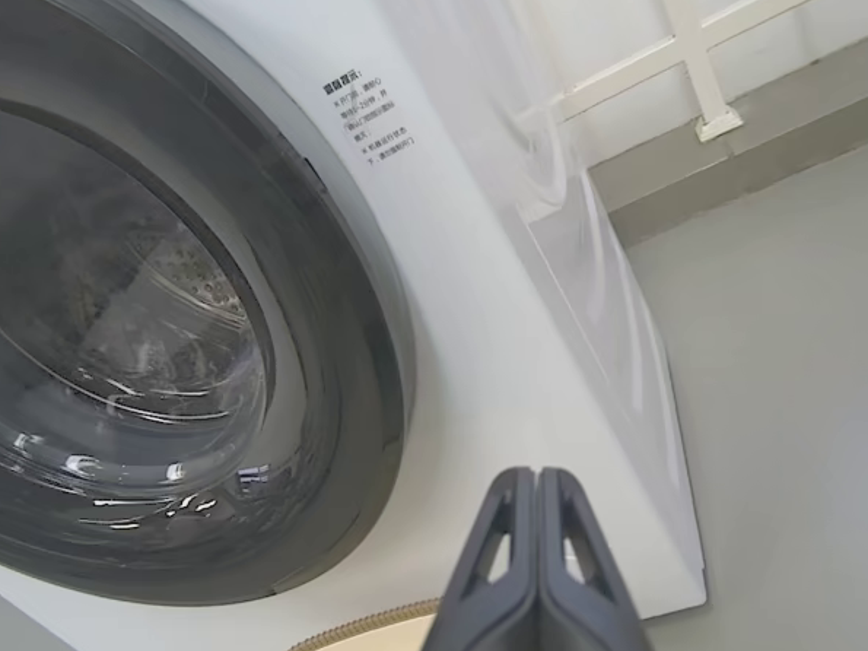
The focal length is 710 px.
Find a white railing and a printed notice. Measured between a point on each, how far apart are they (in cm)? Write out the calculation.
White railing: at (699, 31), depth ≈ 105.9 cm
Printed notice: at (381, 136), depth ≈ 36.5 cm
Difference across the image ≈ 51.6 cm
Depth difference = 105.9 - 36.5 = 69.4 cm
Distance = √(difference across the image² + depth difference²) = √(51.6² + 69.4²) = 86.5 cm
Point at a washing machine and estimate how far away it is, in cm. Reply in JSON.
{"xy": [89, 191], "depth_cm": 39.0}
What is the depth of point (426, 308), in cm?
42.2
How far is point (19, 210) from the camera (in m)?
0.408
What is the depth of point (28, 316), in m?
0.475
